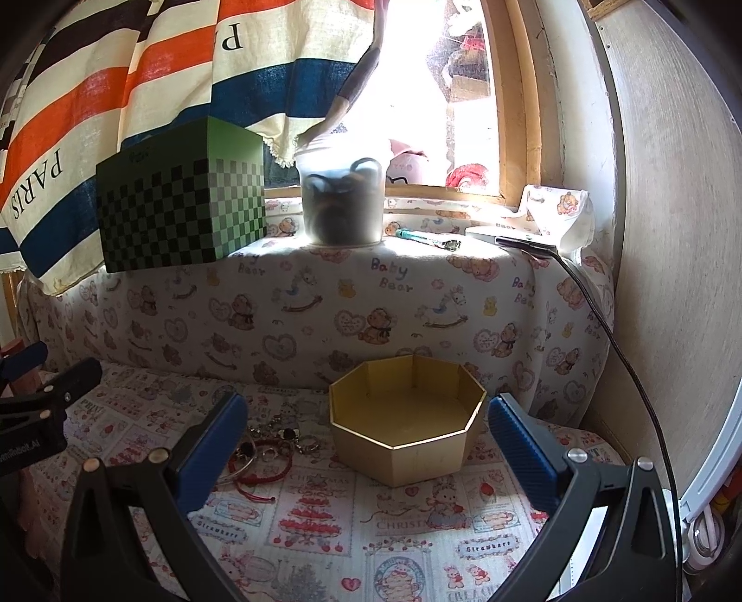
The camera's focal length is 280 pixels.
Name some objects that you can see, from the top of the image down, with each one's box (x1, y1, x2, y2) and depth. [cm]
1. green checkered box: [96, 117, 266, 272]; 19.2 cm
2. translucent plastic container: [296, 132, 392, 247]; 22.2 cm
3. teal pen: [396, 228, 461, 252]; 24.9 cm
4. gold octagonal box: [329, 355, 486, 487]; 23.5 cm
5. red string bracelet: [228, 439, 293, 503]; 17.0 cm

